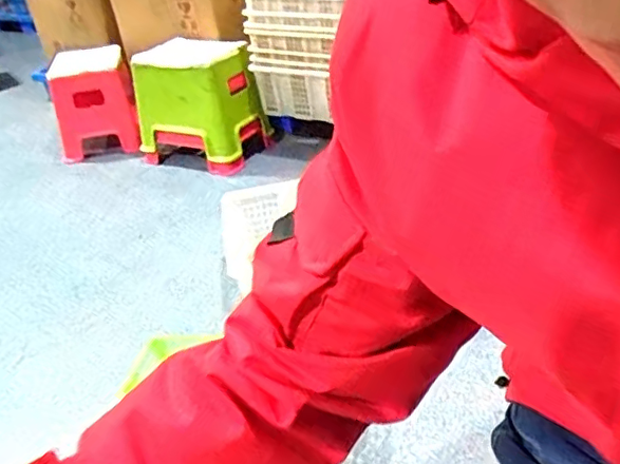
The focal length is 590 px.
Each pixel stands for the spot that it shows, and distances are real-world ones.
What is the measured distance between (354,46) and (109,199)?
151.0 cm

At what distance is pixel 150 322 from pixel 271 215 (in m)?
0.361

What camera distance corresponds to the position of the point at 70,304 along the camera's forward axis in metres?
1.263

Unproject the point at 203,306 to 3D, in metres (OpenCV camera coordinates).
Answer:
(-0.225, 0.157, 1.255)

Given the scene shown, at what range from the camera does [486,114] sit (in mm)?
201

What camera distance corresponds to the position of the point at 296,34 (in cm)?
159.3

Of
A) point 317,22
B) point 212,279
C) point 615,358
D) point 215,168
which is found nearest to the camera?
point 615,358

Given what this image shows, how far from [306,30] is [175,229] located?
2.072 ft

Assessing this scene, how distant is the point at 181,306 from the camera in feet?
4.123

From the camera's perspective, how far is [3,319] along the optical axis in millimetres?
1196

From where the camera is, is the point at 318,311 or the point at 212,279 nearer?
the point at 318,311

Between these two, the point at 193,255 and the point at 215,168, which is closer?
the point at 193,255

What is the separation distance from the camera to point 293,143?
1.917m

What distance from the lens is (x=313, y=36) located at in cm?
159.3

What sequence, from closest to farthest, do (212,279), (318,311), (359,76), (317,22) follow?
1. (359,76)
2. (318,311)
3. (212,279)
4. (317,22)

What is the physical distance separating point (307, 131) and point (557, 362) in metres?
1.790

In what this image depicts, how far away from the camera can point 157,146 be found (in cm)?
182.1

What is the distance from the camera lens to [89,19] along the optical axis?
79.88 inches

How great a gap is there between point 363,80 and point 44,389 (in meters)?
1.126

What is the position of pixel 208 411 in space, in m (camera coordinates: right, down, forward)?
(-0.065, 0.116, 0.382)

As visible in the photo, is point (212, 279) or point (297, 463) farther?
point (212, 279)

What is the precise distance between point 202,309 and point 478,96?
1101 mm

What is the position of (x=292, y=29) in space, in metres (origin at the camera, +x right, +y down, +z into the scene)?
(-0.048, -0.541, 1.587)
